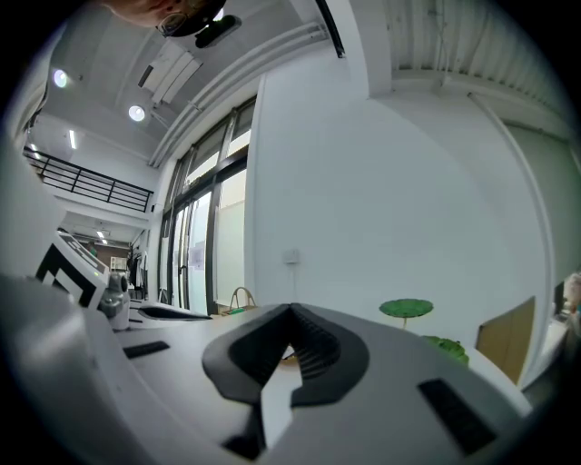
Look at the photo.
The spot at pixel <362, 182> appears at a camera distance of 70.0 centimetres.
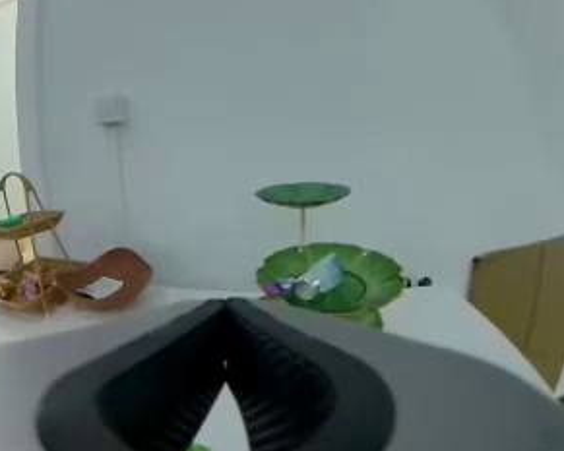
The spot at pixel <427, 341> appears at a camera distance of 52.1 centimetres.
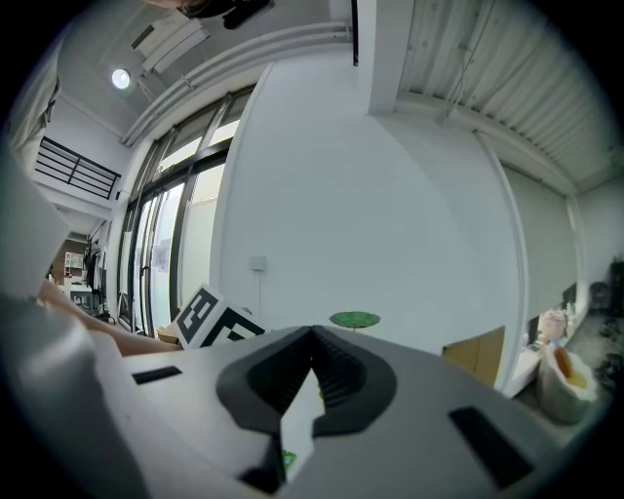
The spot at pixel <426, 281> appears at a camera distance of 67.7 centimetres.
